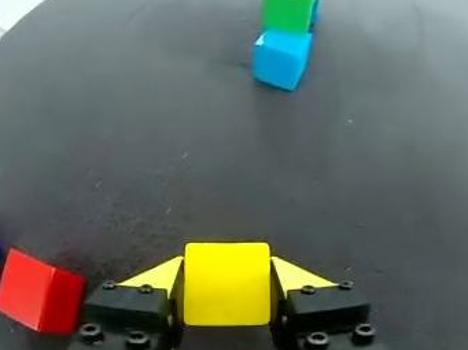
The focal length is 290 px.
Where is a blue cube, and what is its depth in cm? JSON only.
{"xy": [282, 55], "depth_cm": 17.0}
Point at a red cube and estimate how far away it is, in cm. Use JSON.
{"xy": [40, 295], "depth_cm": 9.3}
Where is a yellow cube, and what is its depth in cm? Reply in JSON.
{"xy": [227, 293], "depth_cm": 9.4}
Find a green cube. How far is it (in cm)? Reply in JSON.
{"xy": [287, 11], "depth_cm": 16.5}
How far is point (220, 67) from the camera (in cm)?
20.5
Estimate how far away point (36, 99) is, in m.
0.194
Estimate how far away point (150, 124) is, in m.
0.177
